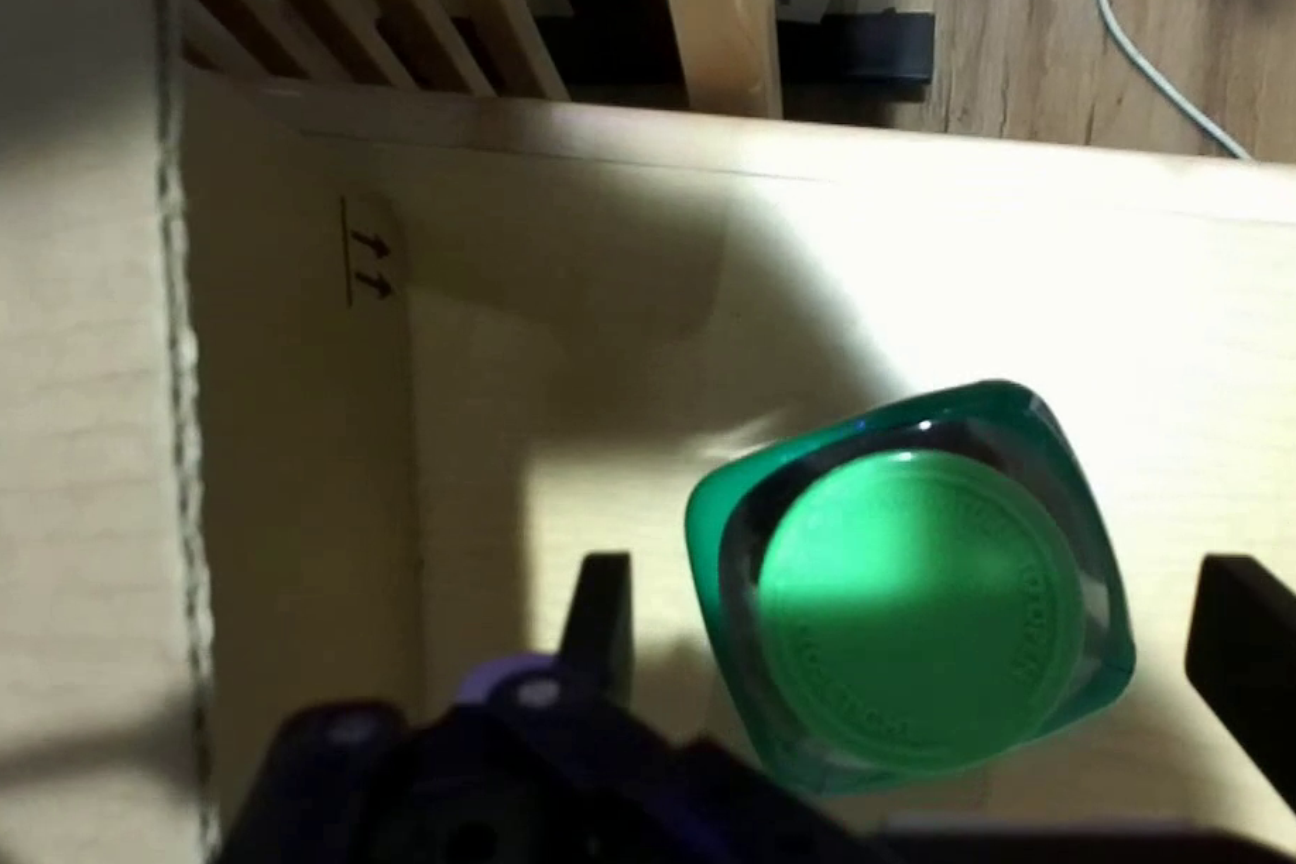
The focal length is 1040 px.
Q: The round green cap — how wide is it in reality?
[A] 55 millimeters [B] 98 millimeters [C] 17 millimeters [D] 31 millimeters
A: A
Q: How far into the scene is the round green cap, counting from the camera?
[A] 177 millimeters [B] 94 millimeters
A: A
